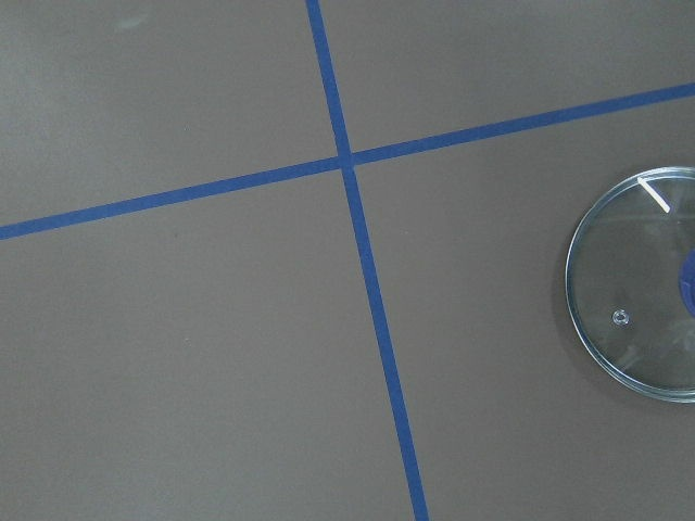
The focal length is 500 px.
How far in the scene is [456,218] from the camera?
1.265 ft

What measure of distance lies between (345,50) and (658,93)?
244mm

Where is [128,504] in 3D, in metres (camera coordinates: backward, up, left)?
(-0.379, -0.182, 0.165)

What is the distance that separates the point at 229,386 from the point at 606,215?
31.2 centimetres

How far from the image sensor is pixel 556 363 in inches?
14.93

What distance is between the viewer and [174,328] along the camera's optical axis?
15.13 inches

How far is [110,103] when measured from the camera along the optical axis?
39.4cm

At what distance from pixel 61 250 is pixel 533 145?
14.67 inches

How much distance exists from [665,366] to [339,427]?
24.5 centimetres

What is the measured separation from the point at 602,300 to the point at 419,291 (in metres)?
0.135

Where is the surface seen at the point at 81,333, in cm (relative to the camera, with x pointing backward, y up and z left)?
(-38.5, -5.4, 20.3)

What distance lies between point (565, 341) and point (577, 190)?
0.378 ft

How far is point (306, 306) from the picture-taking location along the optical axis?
1.259ft

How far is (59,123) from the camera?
0.394 metres

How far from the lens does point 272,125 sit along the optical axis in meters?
0.391

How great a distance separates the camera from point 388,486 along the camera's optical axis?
377mm

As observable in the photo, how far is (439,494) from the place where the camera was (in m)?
0.376

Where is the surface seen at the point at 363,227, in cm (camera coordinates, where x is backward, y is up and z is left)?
(-38.6, 2.7, -1.2)
